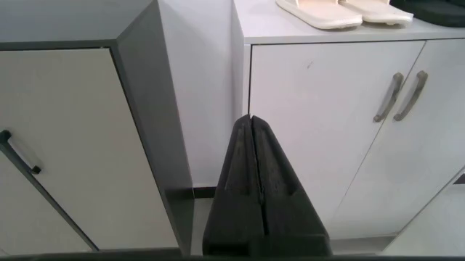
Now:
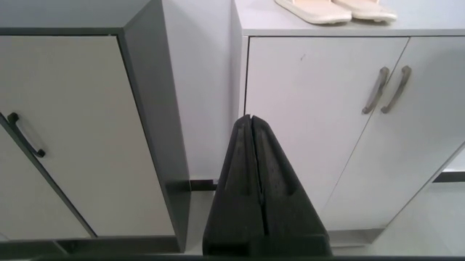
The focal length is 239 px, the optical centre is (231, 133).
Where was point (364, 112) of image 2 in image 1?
[375, 119]
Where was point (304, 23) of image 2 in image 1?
[311, 28]
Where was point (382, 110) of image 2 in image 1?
[395, 118]
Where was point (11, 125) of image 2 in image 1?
[4, 143]
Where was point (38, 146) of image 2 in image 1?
[32, 163]
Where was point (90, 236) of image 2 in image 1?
[91, 250]
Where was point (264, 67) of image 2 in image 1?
[268, 76]
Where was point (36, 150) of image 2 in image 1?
[31, 167]
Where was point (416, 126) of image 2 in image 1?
[431, 133]
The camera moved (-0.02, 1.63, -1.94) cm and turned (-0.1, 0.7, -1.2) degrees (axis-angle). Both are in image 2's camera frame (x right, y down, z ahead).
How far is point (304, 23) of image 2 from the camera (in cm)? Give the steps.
Same point in image 1: (311, 28)
Lens distortion: small
Without the rotation = (311, 28) rotated by (0.1, -0.7, 1.2) degrees = (310, 30)
Shift in y = 30 − 23 = 7 px, too small to triangulate
Depth ≈ 27.7 cm
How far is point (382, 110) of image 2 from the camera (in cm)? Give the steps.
Same point in image 1: (395, 118)
Lens distortion: small
Without the rotation = (395, 118) rotated by (0.1, -0.7, 1.2) degrees = (391, 121)
Shift in y = 121 − 110 = 11 px
Pixels from centre = 121 − 133 = -12 px
Depth = (focal length × move down − pixels from centre × move ahead) / shift = (239 × 1.63 − (-12) × (-1.94)) / 11 = (389.57 − 23.28) / 11 = 366.29 / 11 = 33.3 cm
